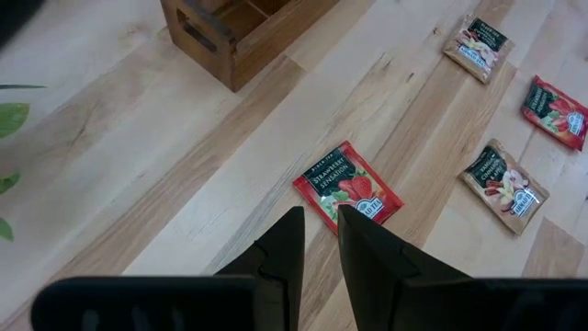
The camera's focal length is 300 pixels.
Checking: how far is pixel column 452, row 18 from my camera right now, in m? Around 0.347 metres.
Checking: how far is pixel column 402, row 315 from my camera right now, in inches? Around 2.2 inches.
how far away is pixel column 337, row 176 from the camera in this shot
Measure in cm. Around 25.6 centimetres.
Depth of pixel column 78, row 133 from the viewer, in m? Around 0.234 metres.
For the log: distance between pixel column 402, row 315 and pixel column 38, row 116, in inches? Around 11.6 inches.
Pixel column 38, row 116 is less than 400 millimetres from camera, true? Yes.
